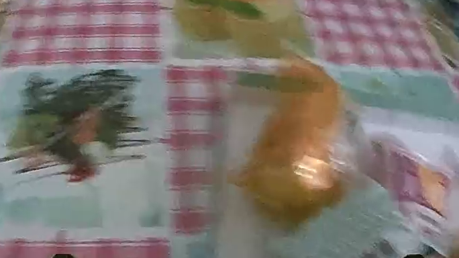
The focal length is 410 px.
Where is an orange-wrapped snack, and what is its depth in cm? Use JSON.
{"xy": [295, 167], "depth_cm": 20.1}
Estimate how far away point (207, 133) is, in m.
0.26
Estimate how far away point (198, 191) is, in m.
0.24
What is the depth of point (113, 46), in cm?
28.6
